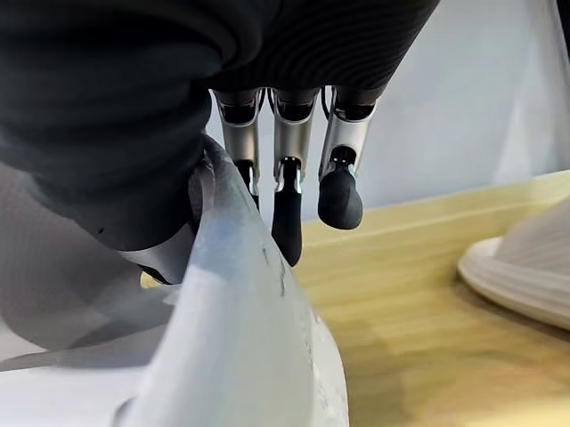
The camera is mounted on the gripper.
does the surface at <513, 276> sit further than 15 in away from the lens No
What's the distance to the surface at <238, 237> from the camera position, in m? Roughly 0.064 m
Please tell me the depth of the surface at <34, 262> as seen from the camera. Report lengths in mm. Roughly 140 mm
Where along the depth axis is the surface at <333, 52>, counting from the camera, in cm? Roughly 6.9 cm
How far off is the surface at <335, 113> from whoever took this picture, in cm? Roughly 12.6 cm
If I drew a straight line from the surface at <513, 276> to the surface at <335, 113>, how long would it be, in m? Roughly 0.197 m
